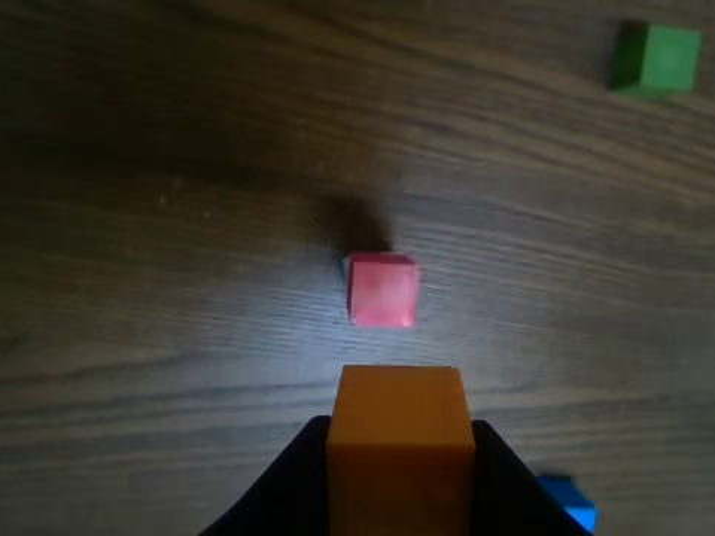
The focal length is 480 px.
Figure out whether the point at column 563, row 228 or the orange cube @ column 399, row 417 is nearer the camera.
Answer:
orange cube @ column 399, row 417
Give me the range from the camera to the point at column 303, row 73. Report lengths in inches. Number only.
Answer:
8.7
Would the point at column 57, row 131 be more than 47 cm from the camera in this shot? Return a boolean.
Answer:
False
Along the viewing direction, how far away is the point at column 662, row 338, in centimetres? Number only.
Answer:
26.2
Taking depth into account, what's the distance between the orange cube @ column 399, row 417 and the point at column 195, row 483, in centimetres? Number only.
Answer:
20.7
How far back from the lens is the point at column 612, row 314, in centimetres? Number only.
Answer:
25.7
